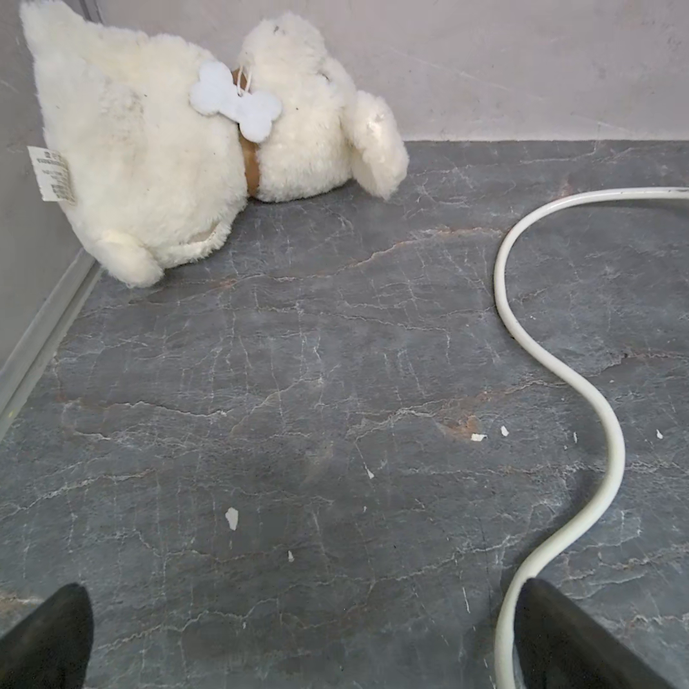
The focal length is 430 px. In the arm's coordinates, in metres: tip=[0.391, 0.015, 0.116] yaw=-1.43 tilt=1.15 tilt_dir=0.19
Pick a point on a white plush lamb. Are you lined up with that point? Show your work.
White plush lamb: pixel (169, 173)
Going straight down, the gripper lands at: (330, 674)
Error right in the image ≈ -0.079 m
Error up in the image ≈ 0.226 m
Image right, in the arm's axes = (cos(yaw), sin(yaw)) = (cos(-1.43), sin(-1.43)) = (0.140, -0.990)
Image up, in the arm's axes = (-sin(yaw), cos(yaw)) = (0.990, 0.140)
Move = error right · image right + error up · image up = -0.079 · (0.140, -0.990) + 0.226 · (0.990, 0.140) = (0.213, 0.110) m
New position = tip + move = (0.391, 0.015) + (0.213, 0.110) = (0.604, 0.125) m
Distance to move = √(0.213² + 0.110²) = 0.240 m
Lined up (within 0.02 m)? 0.240 ≥ 0.02, so no
